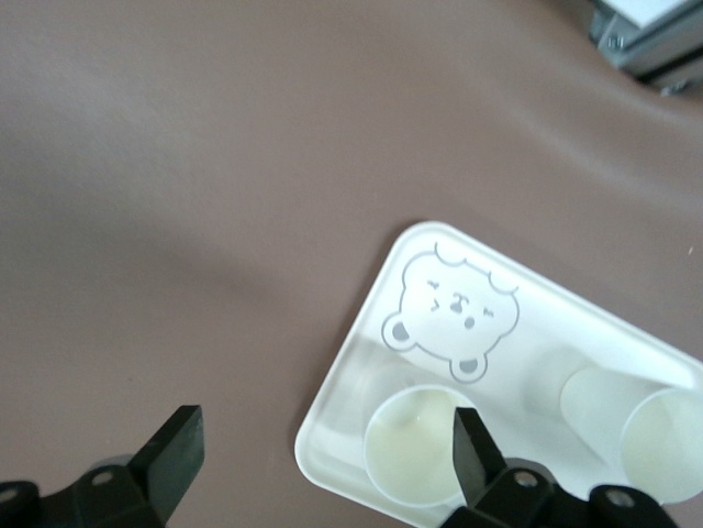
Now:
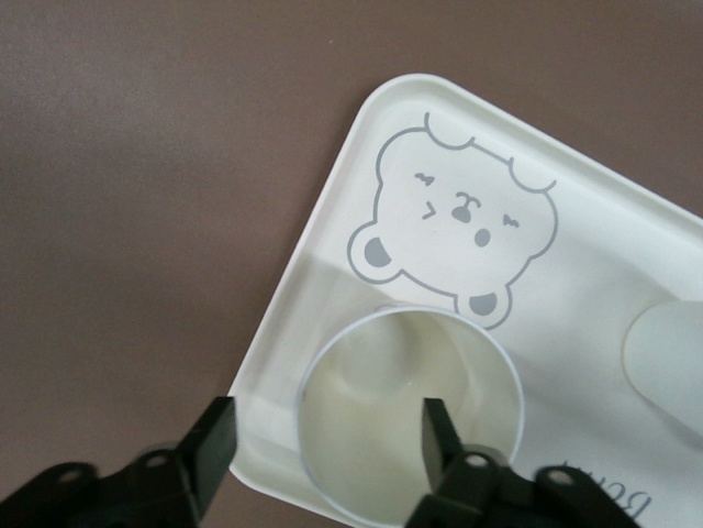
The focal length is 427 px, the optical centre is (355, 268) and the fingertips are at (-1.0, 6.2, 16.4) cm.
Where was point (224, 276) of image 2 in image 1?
[301, 344]
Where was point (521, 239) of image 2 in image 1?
[495, 324]
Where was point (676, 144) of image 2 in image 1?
[599, 263]
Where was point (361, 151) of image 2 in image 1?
[394, 267]
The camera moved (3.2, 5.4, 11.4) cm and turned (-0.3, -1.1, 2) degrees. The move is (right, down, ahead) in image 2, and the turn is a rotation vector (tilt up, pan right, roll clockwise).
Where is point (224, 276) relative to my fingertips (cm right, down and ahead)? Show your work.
In image 1: (301, 344)
Lens distortion: small
With the camera's turn undone = (301, 344) rotated by (0.3, 1.1, -2) degrees = (312, 343)
Disparity in x = 312 - 224 = 88 px
Pixels from centre = 312 - 355 = -43 px
Depth = (focal length * move right - pixels from centre * move ahead) / disparity = (427 * 3.2 - (-43) * 11.4) / 88 = (1366.4 - (-490.2)) / 88 = 1856.6 / 88 = 21.1 cm
Right of the camera = (x - centre x) * depth / focal length = (224 - 355) * 21.1 / 427 = -6.5 cm
Down from the camera = (y - centre y) * depth / focal length = (276 - 268) * 21.1 / 427 = 0.4 cm
From the fingertips = (right, down, depth) - fingertips = (-6.5, 0.4, 21.1) - (-1.0, 6.2, 16.4) = (-5.5, -5.8, 4.7) cm
Between the fingers? no
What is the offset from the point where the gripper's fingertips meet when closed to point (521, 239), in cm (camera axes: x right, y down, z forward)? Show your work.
In image 1: (495, 324)
Lens distortion: small
With the camera's turn undone = (495, 324) rotated by (0.3, 1.1, -2) degrees = (506, 317)
Disparity in y = 317 - 239 = 78 px
Pixels from centre = 317 - 268 = 49 px
Depth = (focal length * move down - pixels from centre * move ahead) / disparity = (427 * 5.4 - 49 * 11.4) / 78 = (2305.8 - 558.6) / 78 = 1747.2 / 78 = 22.4 cm
Right of the camera = (x - centre x) * depth / focal length = (521 - 355) * 22.4 / 427 = 8.7 cm
Down from the camera = (y - centre y) * depth / focal length = (239 - 268) * 22.4 / 427 = -1.5 cm
From the fingertips = (right, down, depth) - fingertips = (8.7, -1.5, 22.4) - (-1.0, 6.2, 16.4) = (9.7, -7.7, 6.0) cm
Between the fingers? no
